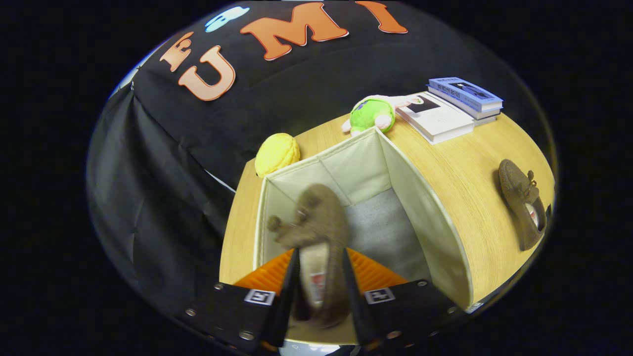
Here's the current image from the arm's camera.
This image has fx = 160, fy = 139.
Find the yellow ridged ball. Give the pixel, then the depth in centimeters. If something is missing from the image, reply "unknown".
(277,154), 45.5 cm
